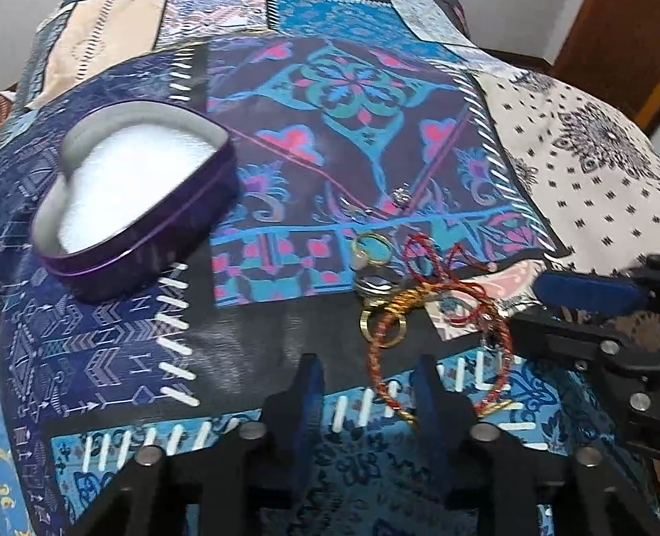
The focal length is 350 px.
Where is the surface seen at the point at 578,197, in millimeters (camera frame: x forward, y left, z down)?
(196, -170, -51)

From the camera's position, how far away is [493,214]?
191 mm

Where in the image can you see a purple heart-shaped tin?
(139, 207)

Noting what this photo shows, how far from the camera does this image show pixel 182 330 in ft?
0.416

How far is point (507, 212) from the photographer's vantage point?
0.627 feet

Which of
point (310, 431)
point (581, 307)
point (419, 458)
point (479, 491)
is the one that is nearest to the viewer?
point (479, 491)

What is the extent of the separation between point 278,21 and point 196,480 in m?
0.560

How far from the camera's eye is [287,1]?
1.466 feet

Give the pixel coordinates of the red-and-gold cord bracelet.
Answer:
(396, 344)

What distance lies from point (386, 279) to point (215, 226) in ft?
0.267

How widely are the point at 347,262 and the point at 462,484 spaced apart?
109 millimetres

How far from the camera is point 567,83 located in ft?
4.926

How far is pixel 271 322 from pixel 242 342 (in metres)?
0.014

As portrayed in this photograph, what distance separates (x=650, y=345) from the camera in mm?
133

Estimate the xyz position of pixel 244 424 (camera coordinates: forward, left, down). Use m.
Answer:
(0.079, 0.022, 0.039)

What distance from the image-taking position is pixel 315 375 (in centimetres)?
10.9

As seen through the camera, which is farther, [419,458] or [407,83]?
[407,83]

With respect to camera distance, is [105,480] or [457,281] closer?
[105,480]

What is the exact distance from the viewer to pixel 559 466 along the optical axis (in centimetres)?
5.9
